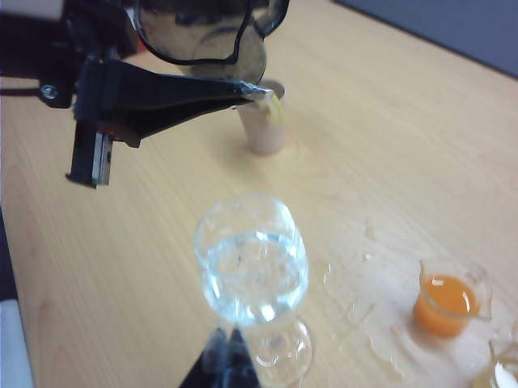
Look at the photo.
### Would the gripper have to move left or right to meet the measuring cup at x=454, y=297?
right

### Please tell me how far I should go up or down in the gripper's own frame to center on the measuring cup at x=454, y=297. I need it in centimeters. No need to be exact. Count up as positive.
-18

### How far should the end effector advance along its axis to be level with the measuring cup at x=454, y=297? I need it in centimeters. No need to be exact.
19

